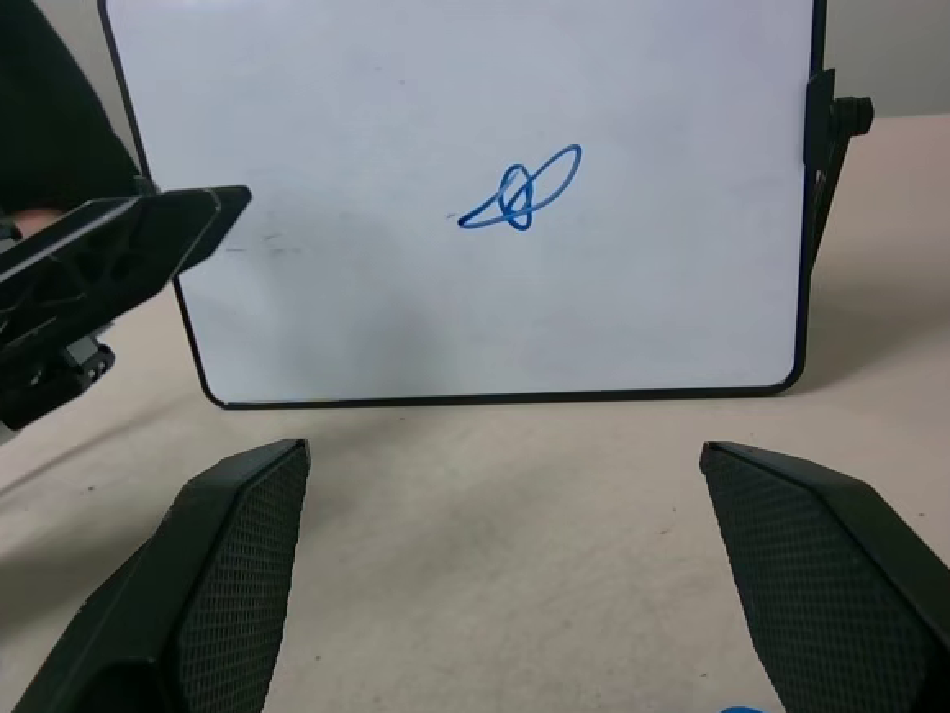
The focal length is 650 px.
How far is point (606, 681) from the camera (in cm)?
18.1
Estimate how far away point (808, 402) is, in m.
0.27
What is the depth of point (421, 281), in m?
0.29
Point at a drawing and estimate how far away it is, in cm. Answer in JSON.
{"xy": [511, 212], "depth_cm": 26.8}
